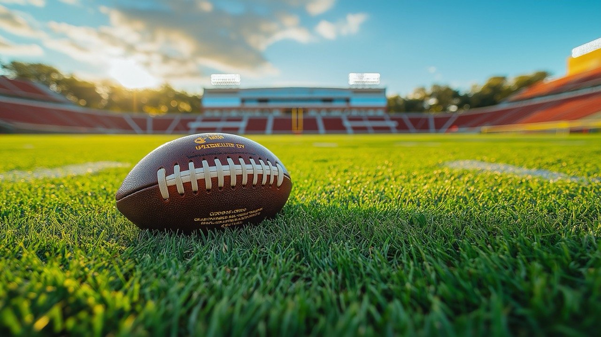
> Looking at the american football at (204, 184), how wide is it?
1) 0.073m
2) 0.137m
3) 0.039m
2
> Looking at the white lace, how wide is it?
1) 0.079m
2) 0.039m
2
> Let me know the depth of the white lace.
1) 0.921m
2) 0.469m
2
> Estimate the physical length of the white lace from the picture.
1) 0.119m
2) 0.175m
2
